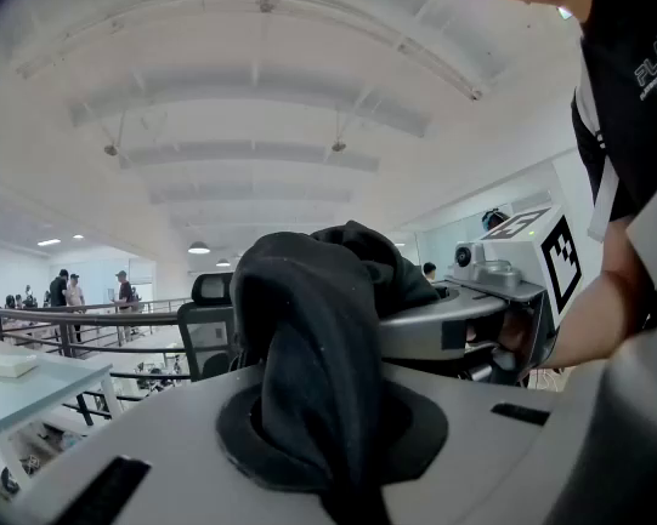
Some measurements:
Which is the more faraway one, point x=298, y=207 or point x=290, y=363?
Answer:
Point x=298, y=207
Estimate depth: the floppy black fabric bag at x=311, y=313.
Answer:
About 0.07 metres
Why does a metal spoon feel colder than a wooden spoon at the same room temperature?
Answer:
Metal conducts heat away from the hand more quickly than wood does.
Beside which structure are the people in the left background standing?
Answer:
Next to the railing.
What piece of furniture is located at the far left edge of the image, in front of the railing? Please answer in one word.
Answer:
Table
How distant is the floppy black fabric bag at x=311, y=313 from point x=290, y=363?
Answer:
About 0.02 metres
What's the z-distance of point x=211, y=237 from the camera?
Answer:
About 5.19 metres
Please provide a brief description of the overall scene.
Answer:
The photograph shows a bright, white indoor space with a high ceiling, seen through a wide-angle lens. Dark, soft fabric lies across grey equipment in the foreground, while a person in dark clothing stands at the right near a black-and-white square marker. Several other people and an office chair are visible towards the left, near a dark railing.
